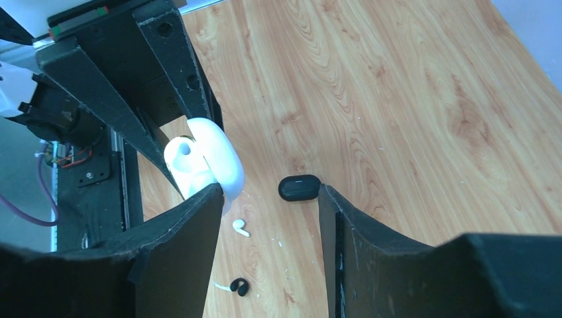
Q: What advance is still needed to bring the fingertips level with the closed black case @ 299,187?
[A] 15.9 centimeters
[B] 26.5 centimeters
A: [A]
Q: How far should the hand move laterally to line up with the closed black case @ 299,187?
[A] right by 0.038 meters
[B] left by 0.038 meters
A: [A]
